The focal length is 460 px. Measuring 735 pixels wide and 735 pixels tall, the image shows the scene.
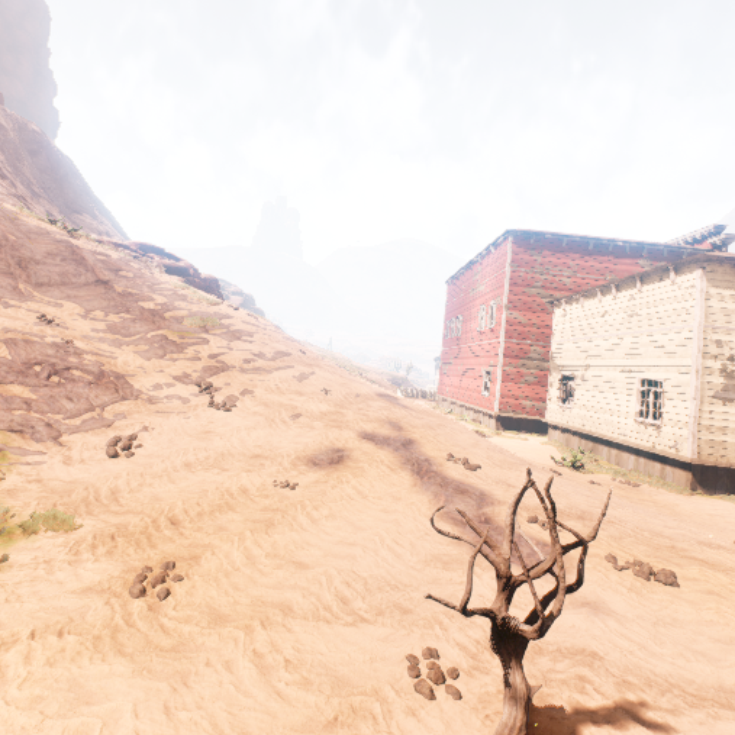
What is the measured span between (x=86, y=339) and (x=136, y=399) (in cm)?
290

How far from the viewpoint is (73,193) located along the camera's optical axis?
5869cm

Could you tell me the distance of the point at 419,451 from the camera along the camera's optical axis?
36.2 feet

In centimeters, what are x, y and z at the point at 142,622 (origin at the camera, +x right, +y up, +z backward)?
(-212, -237, -443)

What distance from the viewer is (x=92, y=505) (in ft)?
22.2

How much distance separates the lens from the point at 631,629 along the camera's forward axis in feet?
18.4

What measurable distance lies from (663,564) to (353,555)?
495cm

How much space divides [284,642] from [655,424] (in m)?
15.6

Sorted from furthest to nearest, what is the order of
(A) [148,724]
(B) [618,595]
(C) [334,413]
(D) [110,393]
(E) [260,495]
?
(C) [334,413] → (D) [110,393] → (E) [260,495] → (B) [618,595] → (A) [148,724]

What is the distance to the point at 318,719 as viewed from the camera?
143 inches

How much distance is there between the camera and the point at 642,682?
4625 mm

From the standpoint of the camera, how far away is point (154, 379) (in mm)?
11514

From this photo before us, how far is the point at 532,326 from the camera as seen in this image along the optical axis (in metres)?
26.0

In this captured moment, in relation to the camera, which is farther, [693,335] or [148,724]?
[693,335]

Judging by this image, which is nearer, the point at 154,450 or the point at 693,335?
the point at 154,450

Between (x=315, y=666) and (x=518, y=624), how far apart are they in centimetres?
186

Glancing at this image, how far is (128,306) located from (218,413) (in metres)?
6.72

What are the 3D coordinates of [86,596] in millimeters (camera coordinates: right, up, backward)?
(-2850, -2294, -4724)

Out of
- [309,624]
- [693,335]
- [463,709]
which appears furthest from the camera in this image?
[693,335]

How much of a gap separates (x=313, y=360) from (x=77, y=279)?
8.36 metres

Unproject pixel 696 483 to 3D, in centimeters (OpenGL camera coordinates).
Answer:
(978, -340, -1474)

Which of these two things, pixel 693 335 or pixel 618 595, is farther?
pixel 693 335

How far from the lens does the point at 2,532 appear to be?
563cm
